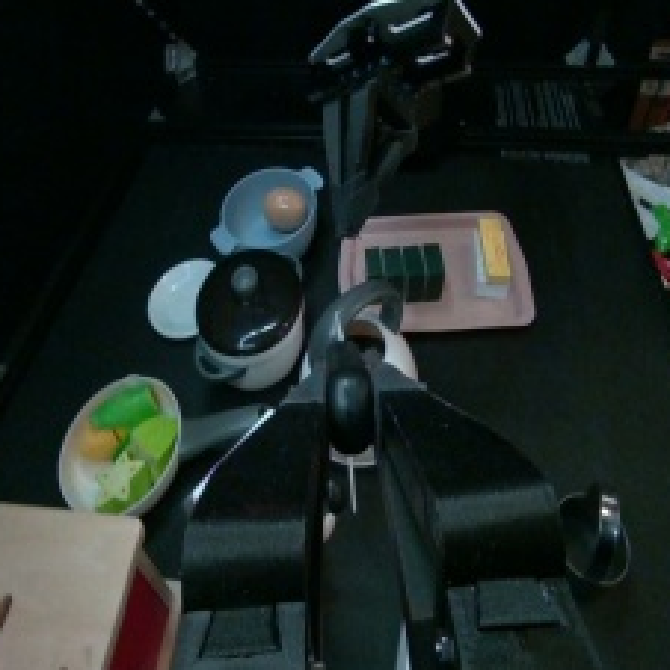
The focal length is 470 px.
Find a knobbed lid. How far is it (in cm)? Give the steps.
Pixel: (247, 303)
Edge pixels: (200, 302), (300, 302)
Apparent size = 300 - 200 = 100 px
Actual size ≈ 9.3 cm
Distance from the camera = focal length * actual size / apparent size = 470 * 9.3 / 100 = 43.7 cm
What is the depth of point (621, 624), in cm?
33.7
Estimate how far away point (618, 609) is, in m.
0.341
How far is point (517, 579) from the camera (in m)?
0.072
